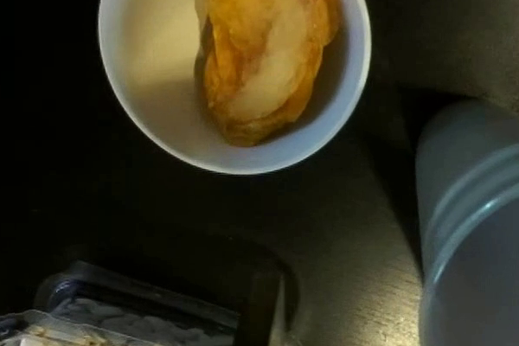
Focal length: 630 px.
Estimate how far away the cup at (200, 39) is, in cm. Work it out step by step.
True span: about 11.4 cm
Edge pixels: (99, 39), (370, 39)
Span in pixels = 370 - 99 = 271 px
Distance = focal length * true span / span in pixels = 630 * 11.4 / 271 = 26.5 cm
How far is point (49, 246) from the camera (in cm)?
37.9
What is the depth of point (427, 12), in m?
0.323
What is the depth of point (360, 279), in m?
0.386
